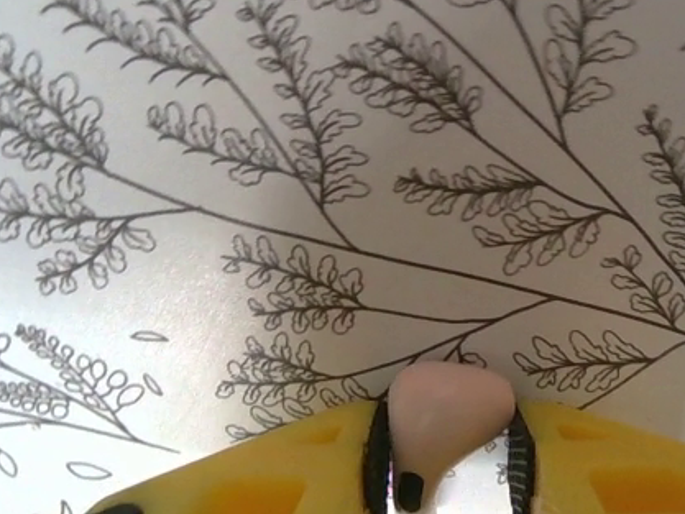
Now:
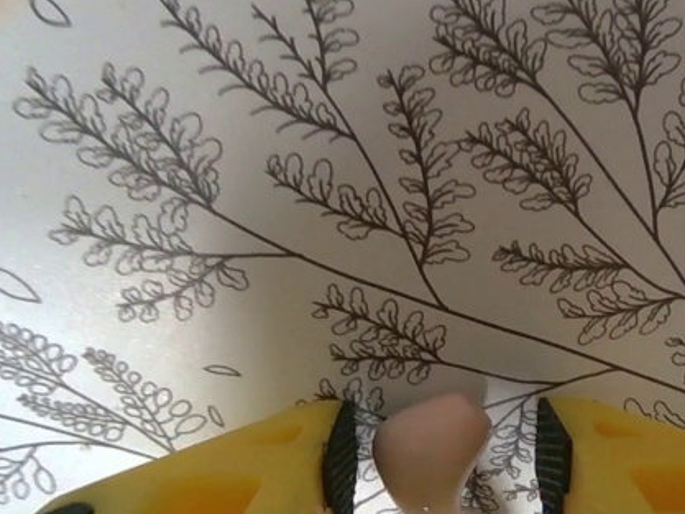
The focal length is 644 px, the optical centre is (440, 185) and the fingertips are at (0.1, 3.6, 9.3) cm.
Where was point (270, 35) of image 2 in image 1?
out of view
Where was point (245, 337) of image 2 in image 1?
[163, 299]
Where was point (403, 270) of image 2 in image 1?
[304, 212]
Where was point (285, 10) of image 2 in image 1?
out of view
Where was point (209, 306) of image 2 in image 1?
[122, 270]
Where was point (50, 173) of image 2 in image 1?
out of view
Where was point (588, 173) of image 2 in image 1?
[476, 84]
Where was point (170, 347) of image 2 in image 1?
[94, 317]
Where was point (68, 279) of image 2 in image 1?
out of view
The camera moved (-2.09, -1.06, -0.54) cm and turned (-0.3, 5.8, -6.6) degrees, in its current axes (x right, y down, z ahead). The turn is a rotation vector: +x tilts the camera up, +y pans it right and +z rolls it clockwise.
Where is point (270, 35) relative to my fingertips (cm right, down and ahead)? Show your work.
In image 1: out of view, so can't triangulate
Depth ≈ 7.4 cm
Right of the camera = (x − centre x) × depth / focal length = (270 − 440) × 7.4 / 644 = -2.0 cm
Down from the camera = (y − centre y) × depth / focal length = (35 − 185) × 7.4 / 644 = -1.7 cm
Offset = (right, down, depth) − fingertips = (-2.0, -1.7, 7.4) − (0.1, 3.6, 9.3) = (-2.1, -5.3, -1.9) cm
Between the fingers? no
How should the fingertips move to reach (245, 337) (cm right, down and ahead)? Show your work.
In image 1: (163, 299)
Lens distortion: small
Without the rotation = (163, 299) rotated by (0.3, -5.8, 6.6) degrees = (70, 263)
Parallax in x = 70 − 245 = -175 px
Pixels from centre = 70 − 440 = -370 px
Depth = (focal length × move right − pixels from centre × move ahead) / parallax = (644 × (-2.09) − (-370) × (-0.54)) / (-175) = (-1345.96 − 199.8) / (-175) = -1545.76 / (-175) = 8.8 cm
Right of the camera = (x − centre x) × depth / focal length = (245 − 440) × 8.8 / 644 = -2.7 cm
Down from the camera = (y − centre y) × depth / focal length = (337 − 185) × 8.8 / 644 = 2.1 cm
Offset = (right, down, depth) − fingertips = (-2.7, 2.1, 8.8) − (0.1, 3.6, 9.3) = (-2.8, -1.5, -0.5) cm
Between the fingers? maybe
